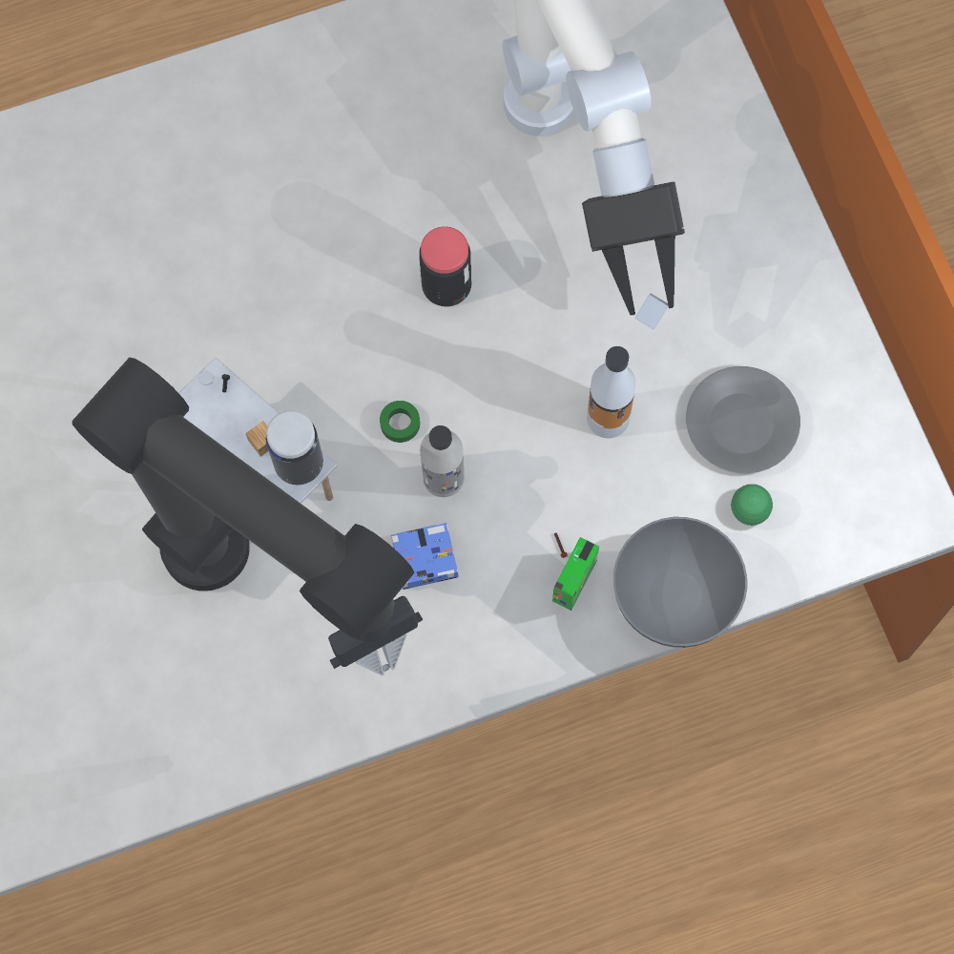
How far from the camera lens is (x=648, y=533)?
2.716 meters

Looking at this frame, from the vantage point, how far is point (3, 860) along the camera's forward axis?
8.662 feet

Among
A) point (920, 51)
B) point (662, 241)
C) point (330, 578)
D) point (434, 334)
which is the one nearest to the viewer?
point (330, 578)

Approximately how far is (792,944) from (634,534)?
3.273 ft

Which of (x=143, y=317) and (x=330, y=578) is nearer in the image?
(x=330, y=578)

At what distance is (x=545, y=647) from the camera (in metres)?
2.724

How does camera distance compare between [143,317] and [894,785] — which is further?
[894,785]

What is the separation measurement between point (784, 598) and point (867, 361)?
37.2cm

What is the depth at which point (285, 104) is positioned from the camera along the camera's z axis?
9.809 feet

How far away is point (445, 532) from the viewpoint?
2.747m

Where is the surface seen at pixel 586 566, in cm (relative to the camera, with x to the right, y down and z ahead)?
(14.6, 11.9, 268.4)

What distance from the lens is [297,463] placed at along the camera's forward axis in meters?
2.541

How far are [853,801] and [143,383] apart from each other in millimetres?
1655

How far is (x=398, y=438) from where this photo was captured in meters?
2.802

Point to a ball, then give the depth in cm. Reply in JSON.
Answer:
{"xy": [752, 505], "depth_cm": 272.7}

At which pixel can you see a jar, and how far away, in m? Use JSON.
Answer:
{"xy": [294, 447], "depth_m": 2.520}

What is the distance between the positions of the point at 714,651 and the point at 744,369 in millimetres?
805

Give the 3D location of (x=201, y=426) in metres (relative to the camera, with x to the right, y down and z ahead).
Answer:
(-0.363, -0.066, 2.655)

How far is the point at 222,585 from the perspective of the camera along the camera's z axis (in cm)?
274.4
